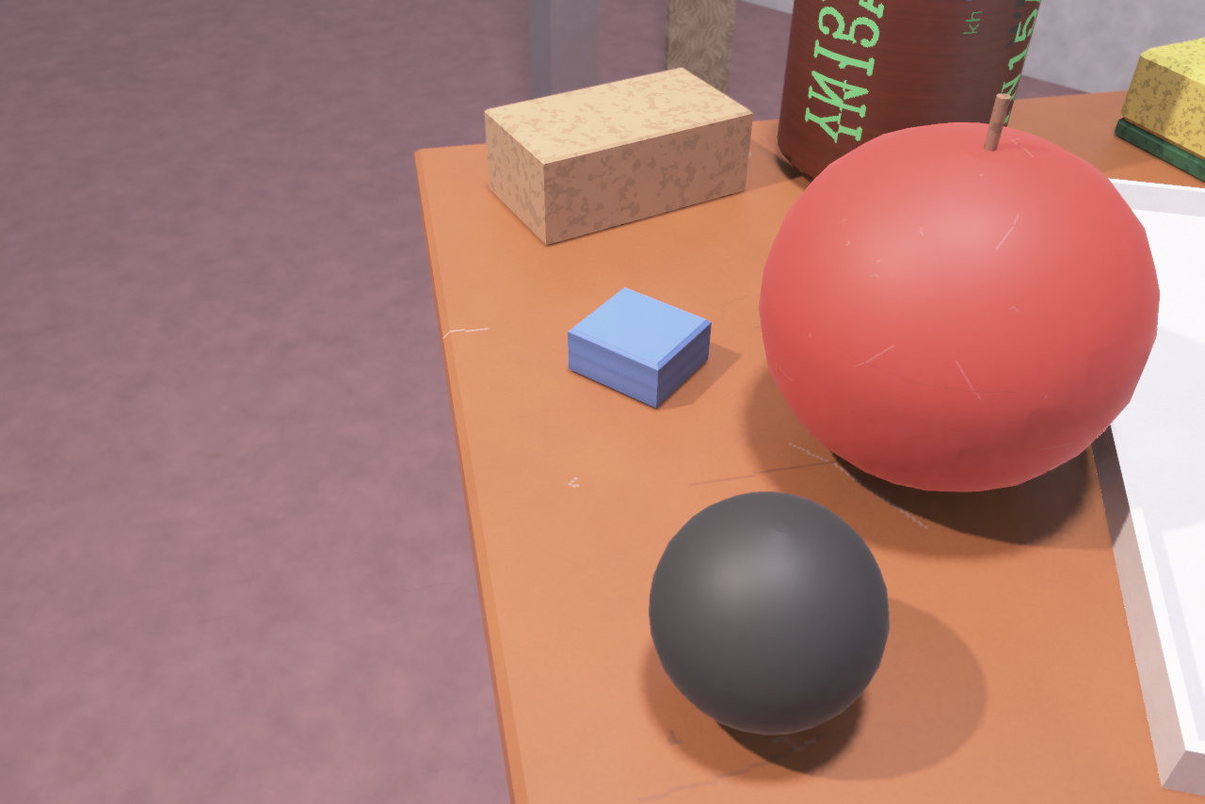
Query: Tell me: the box at <617, 152> or the ball at <769, 613>, which is nearer the camera? Reply in plain English.
Result: the ball
Query: Which object has the greater depth, the spot at <704, 88> or the block at <639, 345>? Reply in plain English.
Result: Farther: the spot at <704, 88>
Query: Is it the case that the spot at <18, 331> is closer to the camera than the spot at <853, 678>? Answer yes or no.
Result: No
Query: What depth does the camera see the spot at <607, 196> at? Reply in plain English.
Result: Around 30.5 centimetres.
